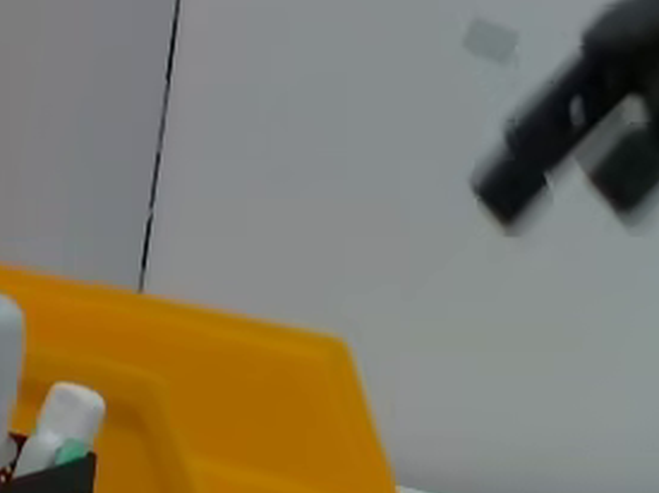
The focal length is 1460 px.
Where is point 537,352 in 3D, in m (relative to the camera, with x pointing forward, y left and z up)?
(0.841, -0.121, -0.062)

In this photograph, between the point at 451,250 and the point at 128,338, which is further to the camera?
the point at 451,250

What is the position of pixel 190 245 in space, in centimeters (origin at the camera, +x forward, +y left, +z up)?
(90.3, 8.5, 0.1)

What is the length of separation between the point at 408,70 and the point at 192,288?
7.46 inches

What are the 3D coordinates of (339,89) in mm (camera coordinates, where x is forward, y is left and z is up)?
(869, -6, 93)

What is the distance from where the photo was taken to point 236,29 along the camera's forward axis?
2.908ft

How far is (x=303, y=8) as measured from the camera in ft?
2.865

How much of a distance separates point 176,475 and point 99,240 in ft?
1.412

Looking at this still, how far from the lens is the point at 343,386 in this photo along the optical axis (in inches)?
22.10

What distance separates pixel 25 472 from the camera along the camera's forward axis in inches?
14.70

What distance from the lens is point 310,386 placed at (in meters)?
0.564

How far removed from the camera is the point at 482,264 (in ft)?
2.783

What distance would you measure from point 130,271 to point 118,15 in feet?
0.521

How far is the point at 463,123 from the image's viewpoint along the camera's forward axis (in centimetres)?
84.8

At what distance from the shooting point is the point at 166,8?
34.82 inches

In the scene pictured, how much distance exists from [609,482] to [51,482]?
0.529 metres

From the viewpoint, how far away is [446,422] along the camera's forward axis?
0.860 metres

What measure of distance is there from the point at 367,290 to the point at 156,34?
0.197m

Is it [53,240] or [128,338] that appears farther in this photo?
[53,240]

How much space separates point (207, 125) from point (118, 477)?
0.464m
